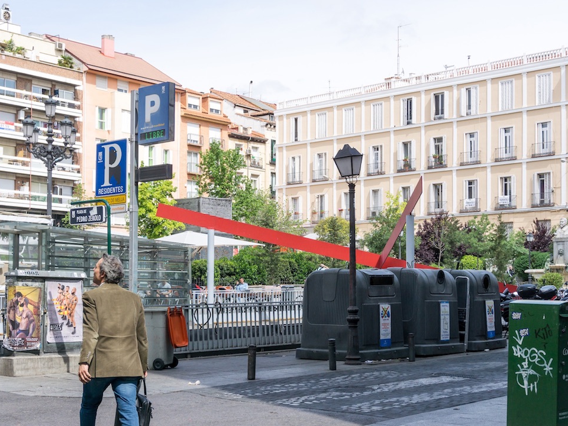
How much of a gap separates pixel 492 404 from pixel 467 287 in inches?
300

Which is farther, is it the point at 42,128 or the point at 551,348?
the point at 42,128

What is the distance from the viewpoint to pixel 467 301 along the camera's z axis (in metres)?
17.3

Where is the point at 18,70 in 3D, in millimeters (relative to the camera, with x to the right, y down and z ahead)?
(-17914, -9585, 57334)

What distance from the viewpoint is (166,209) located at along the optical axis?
18.7m

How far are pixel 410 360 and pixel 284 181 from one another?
6029 cm

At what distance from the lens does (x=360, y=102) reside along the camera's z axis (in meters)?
69.8

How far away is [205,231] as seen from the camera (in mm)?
39944

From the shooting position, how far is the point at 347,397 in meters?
10.8

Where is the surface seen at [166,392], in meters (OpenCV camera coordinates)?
(-1.59, 2.43, 11.50)

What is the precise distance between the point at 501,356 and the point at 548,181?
46588 millimetres

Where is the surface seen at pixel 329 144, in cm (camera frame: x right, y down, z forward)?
(387, -582, 7165)

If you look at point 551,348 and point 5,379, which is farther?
point 5,379

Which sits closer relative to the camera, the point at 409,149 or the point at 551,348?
the point at 551,348

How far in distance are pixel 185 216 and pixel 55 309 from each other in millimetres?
5476

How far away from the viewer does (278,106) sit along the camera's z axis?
7501cm

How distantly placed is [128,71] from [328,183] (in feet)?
61.5

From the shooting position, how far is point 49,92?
58.9 m

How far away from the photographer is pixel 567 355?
732 centimetres

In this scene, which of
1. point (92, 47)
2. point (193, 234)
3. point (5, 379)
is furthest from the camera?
point (92, 47)

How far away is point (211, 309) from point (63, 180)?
46.7 m

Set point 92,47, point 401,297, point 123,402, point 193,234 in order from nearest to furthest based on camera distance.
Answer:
point 123,402 → point 401,297 → point 193,234 → point 92,47

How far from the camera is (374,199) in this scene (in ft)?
227
